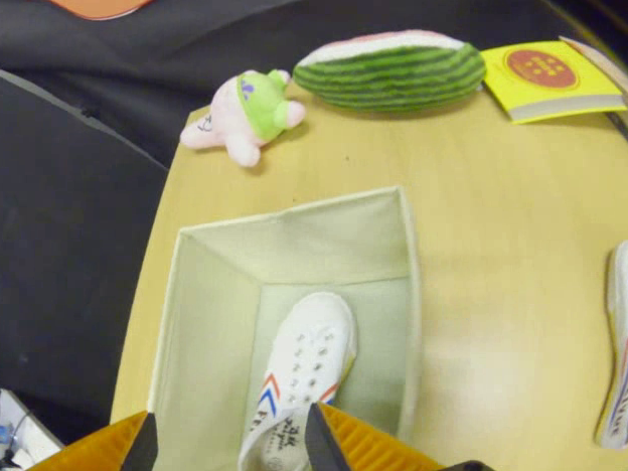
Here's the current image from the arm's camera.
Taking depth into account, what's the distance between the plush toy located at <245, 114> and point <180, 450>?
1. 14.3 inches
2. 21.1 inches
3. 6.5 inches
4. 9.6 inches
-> 2.
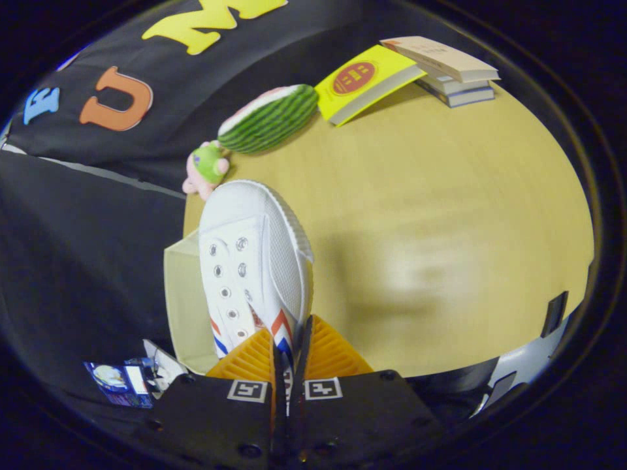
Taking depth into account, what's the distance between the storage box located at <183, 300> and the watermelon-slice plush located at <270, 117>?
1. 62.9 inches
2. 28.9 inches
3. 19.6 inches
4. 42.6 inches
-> 3.
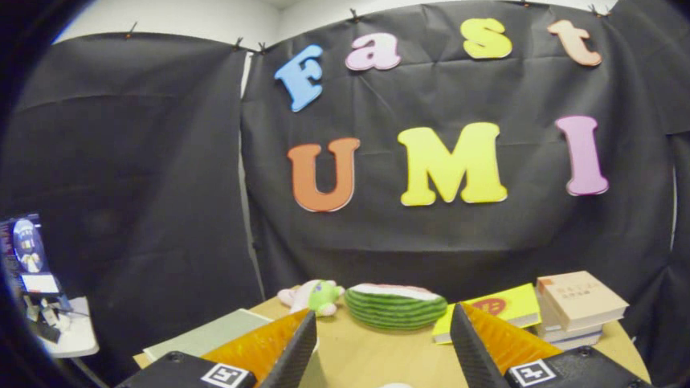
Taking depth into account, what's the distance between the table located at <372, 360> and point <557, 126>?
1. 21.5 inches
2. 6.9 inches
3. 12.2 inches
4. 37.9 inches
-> 4.
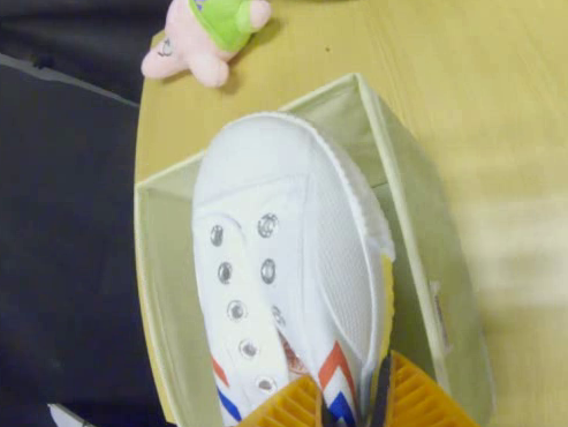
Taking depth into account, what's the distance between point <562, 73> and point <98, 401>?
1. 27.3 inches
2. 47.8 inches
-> 2.
